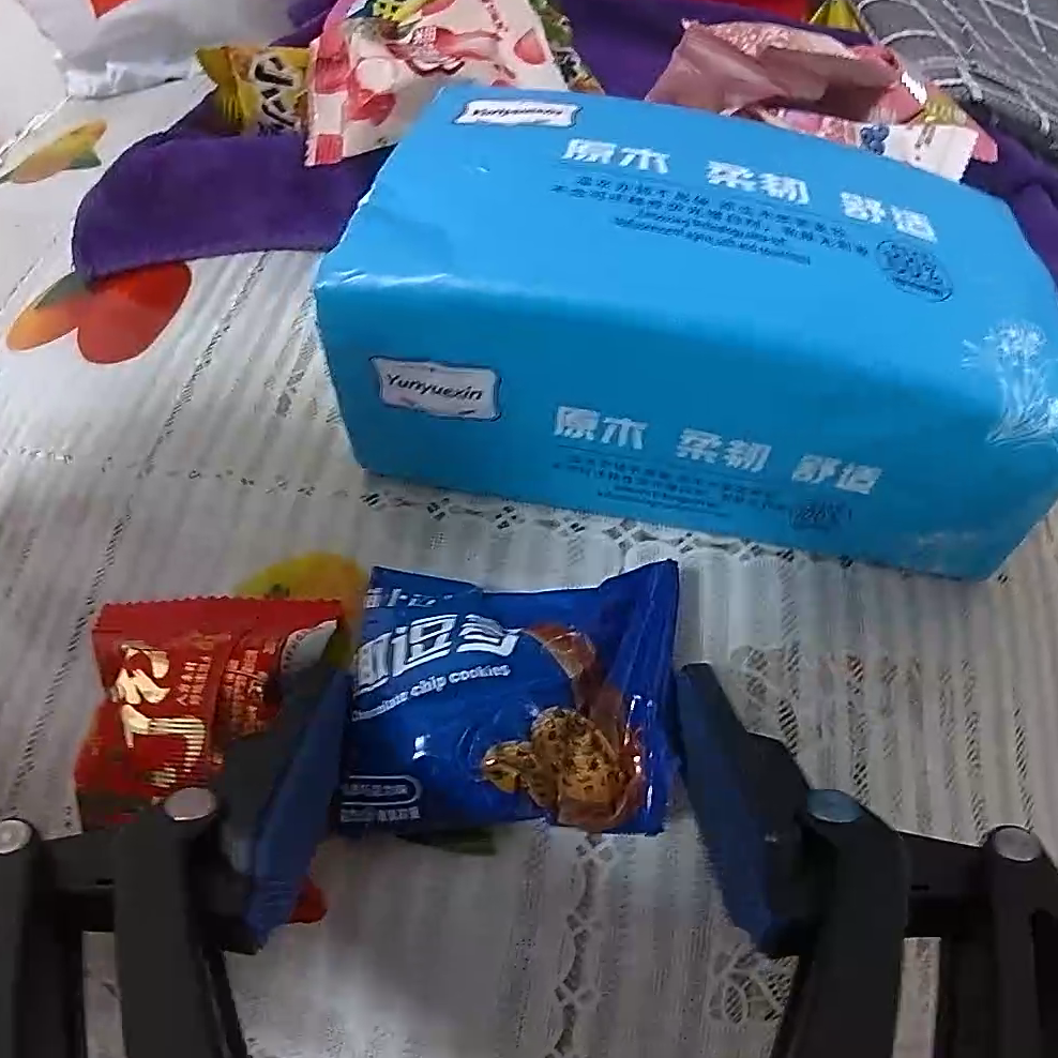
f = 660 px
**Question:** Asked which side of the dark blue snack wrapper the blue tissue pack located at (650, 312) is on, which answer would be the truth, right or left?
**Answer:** right

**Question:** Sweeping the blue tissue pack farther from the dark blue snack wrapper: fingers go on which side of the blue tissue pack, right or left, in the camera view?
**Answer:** left

